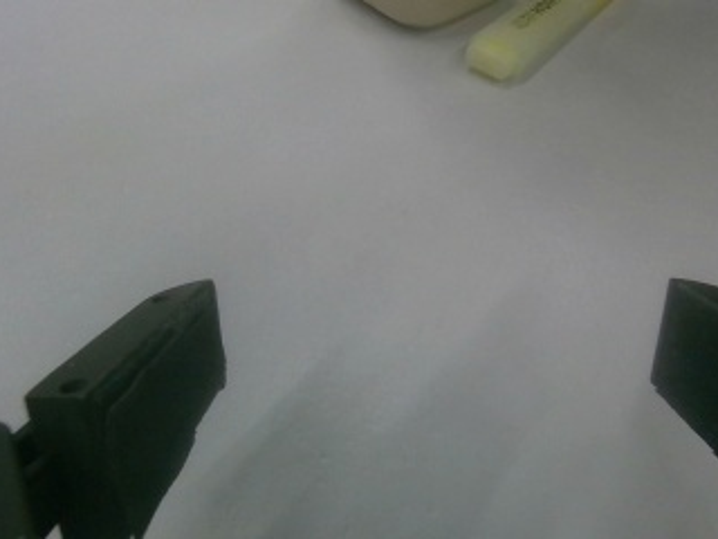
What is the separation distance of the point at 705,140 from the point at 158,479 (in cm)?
21.6

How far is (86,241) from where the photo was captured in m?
0.161

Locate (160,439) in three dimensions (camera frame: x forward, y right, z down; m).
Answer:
(0.071, -0.028, 0.024)

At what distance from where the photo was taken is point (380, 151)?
18.2cm

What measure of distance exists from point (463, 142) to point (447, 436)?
11.0 cm

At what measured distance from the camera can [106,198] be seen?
171 millimetres

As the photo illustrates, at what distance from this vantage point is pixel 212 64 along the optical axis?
0.698 feet

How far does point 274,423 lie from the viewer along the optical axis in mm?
128

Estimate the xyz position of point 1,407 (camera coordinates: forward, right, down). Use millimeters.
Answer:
(132, -93, 36)

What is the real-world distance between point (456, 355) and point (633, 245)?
7.4 centimetres

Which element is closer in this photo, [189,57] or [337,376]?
[337,376]

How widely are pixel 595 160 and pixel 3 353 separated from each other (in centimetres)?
20.1

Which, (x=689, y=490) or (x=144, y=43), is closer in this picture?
(x=689, y=490)

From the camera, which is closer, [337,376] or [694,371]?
[694,371]

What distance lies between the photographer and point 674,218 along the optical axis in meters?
0.162

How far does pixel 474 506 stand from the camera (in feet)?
0.377

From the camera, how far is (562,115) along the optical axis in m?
0.192
